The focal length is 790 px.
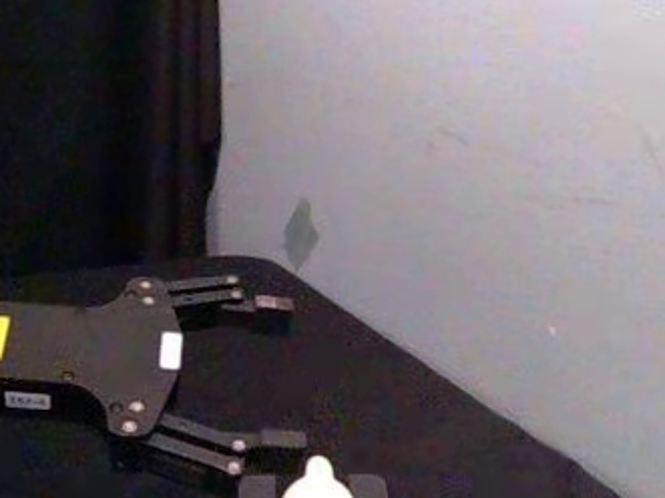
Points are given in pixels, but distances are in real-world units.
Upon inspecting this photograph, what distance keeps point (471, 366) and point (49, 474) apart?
0.31 m

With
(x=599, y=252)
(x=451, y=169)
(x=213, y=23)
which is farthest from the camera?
(x=213, y=23)

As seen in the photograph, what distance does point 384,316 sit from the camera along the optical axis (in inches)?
27.38

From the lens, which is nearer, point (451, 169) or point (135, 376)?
point (135, 376)

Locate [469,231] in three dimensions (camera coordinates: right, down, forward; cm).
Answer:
(9.9, -1.2, 58.9)

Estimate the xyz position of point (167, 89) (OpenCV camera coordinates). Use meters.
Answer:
(-0.194, -0.188, 0.920)

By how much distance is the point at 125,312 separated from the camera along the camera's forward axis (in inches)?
13.30

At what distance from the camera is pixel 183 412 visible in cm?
54.1

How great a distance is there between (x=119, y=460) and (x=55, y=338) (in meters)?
0.06

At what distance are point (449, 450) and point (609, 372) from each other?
4.37 inches

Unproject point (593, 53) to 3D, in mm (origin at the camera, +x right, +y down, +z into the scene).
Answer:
(153, -116, 478)

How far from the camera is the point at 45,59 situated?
883 mm

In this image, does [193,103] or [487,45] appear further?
[193,103]

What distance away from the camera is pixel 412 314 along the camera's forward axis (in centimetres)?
66.0

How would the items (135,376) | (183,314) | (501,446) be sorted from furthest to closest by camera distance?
(501,446) → (183,314) → (135,376)

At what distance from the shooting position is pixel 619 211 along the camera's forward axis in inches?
18.68

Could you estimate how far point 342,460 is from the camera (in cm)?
49.7

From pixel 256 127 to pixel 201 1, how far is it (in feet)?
0.56

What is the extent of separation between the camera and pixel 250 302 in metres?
0.37

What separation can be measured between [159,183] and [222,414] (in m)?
0.47

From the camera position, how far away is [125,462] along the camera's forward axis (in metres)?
0.30

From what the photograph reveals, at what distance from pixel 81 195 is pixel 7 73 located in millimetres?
168

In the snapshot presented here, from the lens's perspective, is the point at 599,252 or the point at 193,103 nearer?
the point at 599,252
